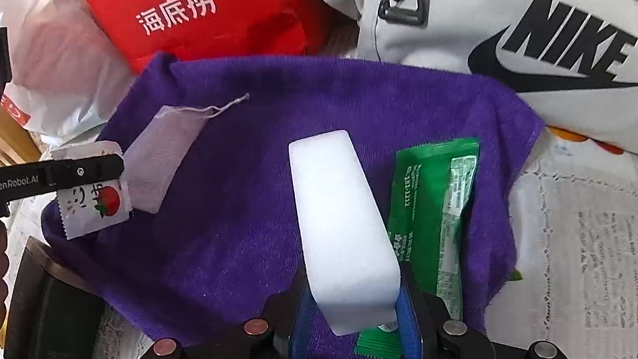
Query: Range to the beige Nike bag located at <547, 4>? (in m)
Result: 0.126 metres
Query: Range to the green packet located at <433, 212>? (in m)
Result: 0.154 metres
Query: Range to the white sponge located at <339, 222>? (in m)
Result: 0.112 metres
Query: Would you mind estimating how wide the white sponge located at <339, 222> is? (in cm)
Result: 3.1 centimetres
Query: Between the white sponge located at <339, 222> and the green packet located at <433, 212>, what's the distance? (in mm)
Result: 62 millimetres
